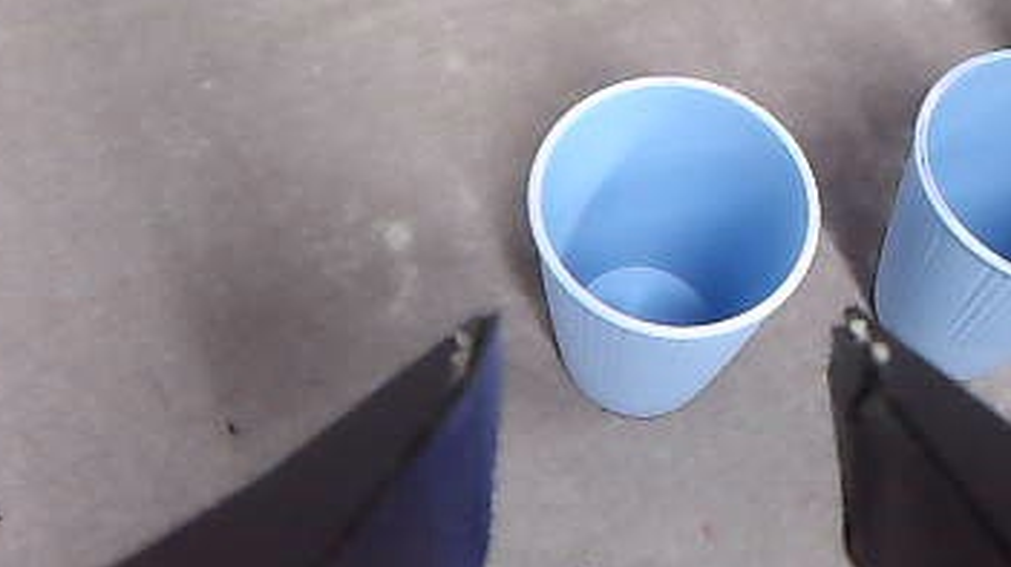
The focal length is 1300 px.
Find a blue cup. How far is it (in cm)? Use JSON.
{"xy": [669, 197], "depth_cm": 44.0}
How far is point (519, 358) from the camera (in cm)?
45.5
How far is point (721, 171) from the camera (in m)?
0.42
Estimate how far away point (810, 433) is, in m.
0.45
